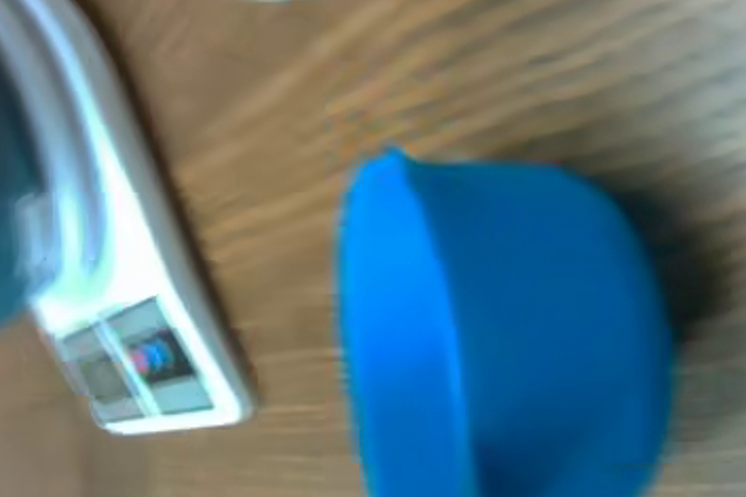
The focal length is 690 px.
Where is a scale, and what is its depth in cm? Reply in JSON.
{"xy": [125, 311], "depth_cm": 29.8}
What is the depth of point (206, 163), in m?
0.259
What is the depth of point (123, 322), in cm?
30.4
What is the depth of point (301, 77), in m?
0.211
